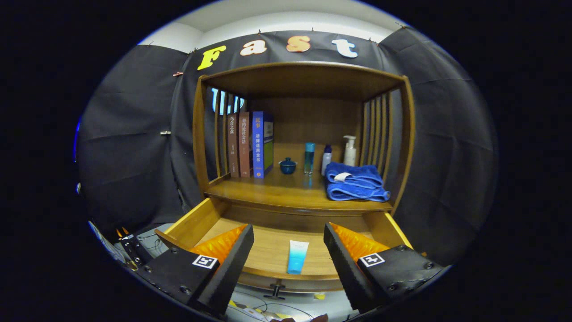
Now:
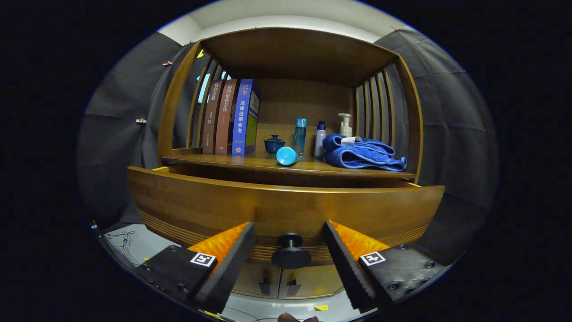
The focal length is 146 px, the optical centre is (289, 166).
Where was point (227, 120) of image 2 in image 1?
[247, 151]
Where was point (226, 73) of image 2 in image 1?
[238, 98]
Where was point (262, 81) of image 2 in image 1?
[274, 101]
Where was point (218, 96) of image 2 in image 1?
[235, 129]
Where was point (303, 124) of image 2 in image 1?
[311, 149]
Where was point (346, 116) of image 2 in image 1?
[351, 139]
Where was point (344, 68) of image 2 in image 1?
[349, 90]
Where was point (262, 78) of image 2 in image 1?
[274, 98]
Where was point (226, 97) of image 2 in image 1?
[243, 130]
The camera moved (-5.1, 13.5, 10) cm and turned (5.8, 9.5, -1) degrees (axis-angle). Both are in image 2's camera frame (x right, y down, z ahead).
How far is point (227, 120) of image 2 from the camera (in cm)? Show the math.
Match in image 1: (247, 151)
Lens distortion: too large to triangulate
Estimated depth ≈ 38.0 cm
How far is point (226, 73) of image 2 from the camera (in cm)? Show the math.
Match in image 1: (238, 98)
Lens distortion: too large to triangulate
Estimated depth ≈ 41.3 cm
